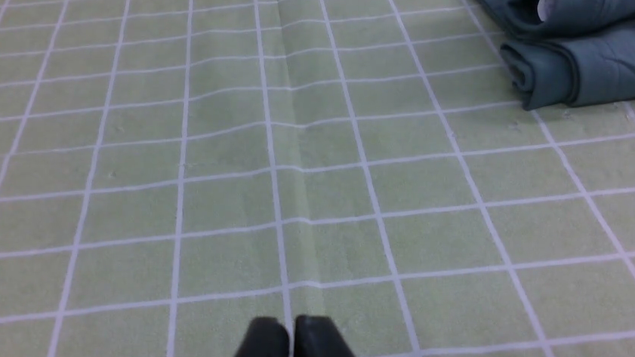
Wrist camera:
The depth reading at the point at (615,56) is 364 mm.
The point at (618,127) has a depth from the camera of 360 mm.
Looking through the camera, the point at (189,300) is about 281 mm away.
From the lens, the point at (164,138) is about 370 mm away.
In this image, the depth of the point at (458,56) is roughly 421 mm.
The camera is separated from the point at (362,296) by 280 mm.
